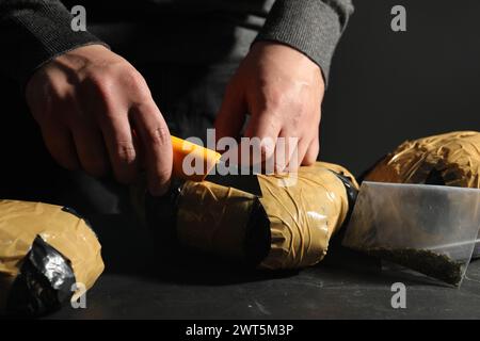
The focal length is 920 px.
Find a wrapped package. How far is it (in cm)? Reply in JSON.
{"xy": [266, 217], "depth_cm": 89.8}
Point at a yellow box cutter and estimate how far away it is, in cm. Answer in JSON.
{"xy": [195, 156], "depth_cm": 92.3}
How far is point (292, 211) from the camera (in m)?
0.907
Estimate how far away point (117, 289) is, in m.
0.871
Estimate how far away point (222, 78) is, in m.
1.218
